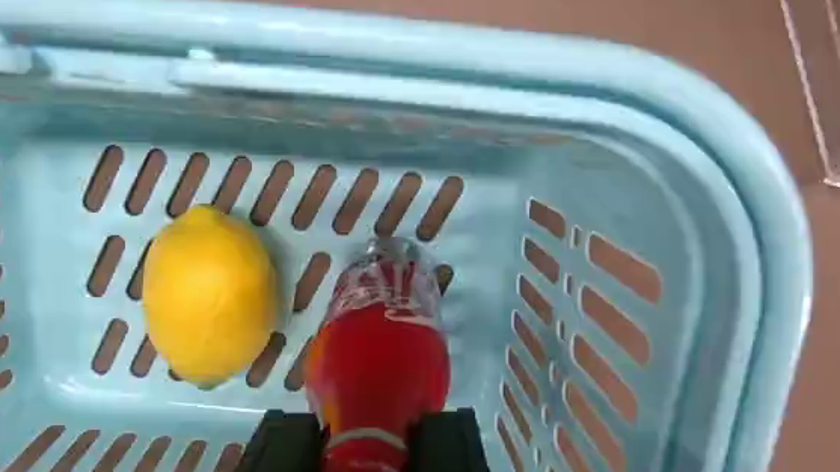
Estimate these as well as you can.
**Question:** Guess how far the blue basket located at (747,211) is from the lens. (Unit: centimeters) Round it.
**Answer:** In camera coordinates, the blue basket located at (747,211) has a depth of 13 cm.

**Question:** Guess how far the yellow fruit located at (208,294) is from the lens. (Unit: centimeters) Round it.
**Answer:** In camera coordinates, the yellow fruit located at (208,294) has a depth of 25 cm.

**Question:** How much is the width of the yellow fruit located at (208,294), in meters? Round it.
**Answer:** A gripper closing on the yellow fruit located at (208,294) needs an opening of about 0.07 m.

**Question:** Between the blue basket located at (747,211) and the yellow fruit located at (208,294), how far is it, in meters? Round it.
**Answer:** The yellow fruit located at (208,294) and the blue basket located at (747,211) are 0.21 m apart.

